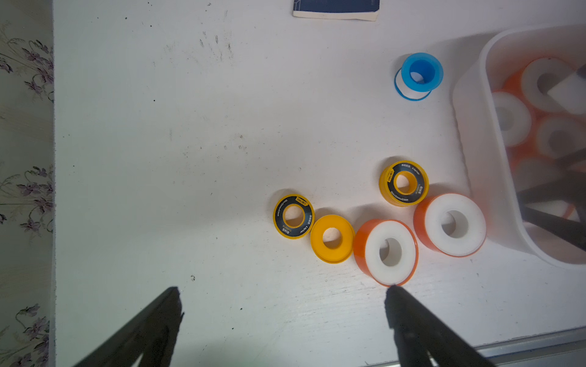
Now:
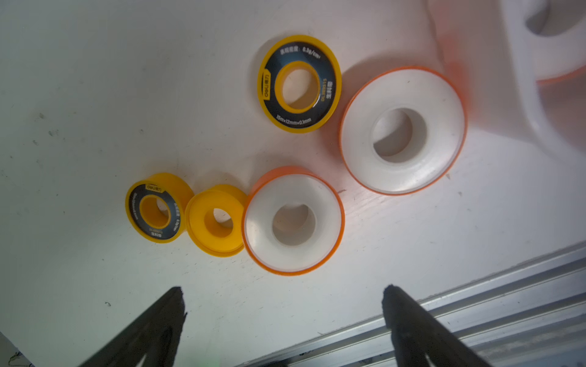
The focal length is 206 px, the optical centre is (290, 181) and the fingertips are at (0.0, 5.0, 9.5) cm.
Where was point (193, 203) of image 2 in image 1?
[322, 219]
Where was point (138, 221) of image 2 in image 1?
[278, 217]
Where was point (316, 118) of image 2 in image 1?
[411, 200]
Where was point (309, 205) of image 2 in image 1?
[401, 244]
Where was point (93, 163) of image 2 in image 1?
[256, 173]
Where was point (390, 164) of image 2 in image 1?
[448, 237]
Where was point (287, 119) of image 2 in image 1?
[396, 195]
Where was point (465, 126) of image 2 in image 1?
[486, 231]
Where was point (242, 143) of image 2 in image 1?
[358, 197]
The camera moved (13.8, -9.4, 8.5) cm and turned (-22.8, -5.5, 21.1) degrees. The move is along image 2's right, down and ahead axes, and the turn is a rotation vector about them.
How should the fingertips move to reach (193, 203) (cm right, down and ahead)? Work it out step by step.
Same point in image 1: (322, 219)
Lens distortion: small
Without the rotation = (322, 219) rotated by (22.8, 5.5, -21.1) degrees = (340, 119)
Parallax in x = 340 - 193 = 147 px
Pixels from centre = 340 - 290 = 50 px
Depth = (focal length * move right - pixels from centre * move ahead) / parallax = (206 * 13.8 - 50 * 8.5) / 147 = (2842.8 - 425) / 147 = 2417.8 / 147 = 16.4 cm
Right of the camera = (x - centre x) * depth / focal length = (193 - 290) * 16.4 / 206 = -7.7 cm
Down from the camera = (y - centre y) * depth / focal length = (203 - 181) * 16.4 / 206 = 1.8 cm
Offset = (right, down, depth) - fingertips = (-7.7, 1.8, 16.4) - (0.0, 5.0, 9.5) = (-7.7, -3.2, 6.9) cm
Between the fingers? no
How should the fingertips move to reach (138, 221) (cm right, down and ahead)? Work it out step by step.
Same point in image 1: (278, 217)
Lens distortion: small
Without the rotation = (278, 217) rotated by (22.8, 5.5, -21.1) degrees = (296, 134)
Parallax in x = 296 - 138 = 158 px
Pixels from centre = 296 - 290 = 6 px
Depth = (focal length * move right - pixels from centre * move ahead) / parallax = (206 * 13.8 - 6 * 8.5) / 158 = (2842.8 - 51) / 158 = 2791.8 / 158 = 17.7 cm
Right of the camera ≈ -13.0 cm
Down from the camera ≈ 3.2 cm
Offset = (right, down, depth) - fingertips = (-13.0, 3.2, 17.7) - (0.0, 5.0, 9.5) = (-13.0, -1.8, 8.2) cm
Between the fingers? no
